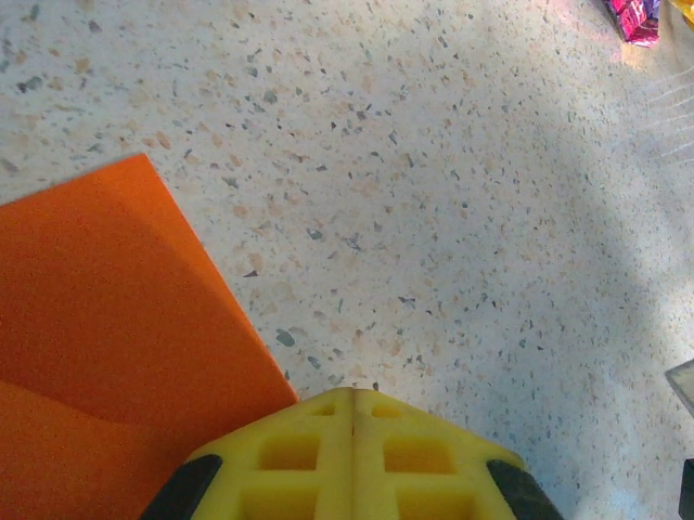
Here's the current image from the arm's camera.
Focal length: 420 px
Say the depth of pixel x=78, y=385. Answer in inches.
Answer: About 2.8 inches
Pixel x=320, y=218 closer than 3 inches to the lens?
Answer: No
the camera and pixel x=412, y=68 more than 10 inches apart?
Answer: No
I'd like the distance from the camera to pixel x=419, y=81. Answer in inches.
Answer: About 5.5 inches
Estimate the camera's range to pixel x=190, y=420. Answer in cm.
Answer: About 8.0 centimeters
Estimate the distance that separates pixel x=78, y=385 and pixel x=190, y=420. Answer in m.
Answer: About 0.020 meters
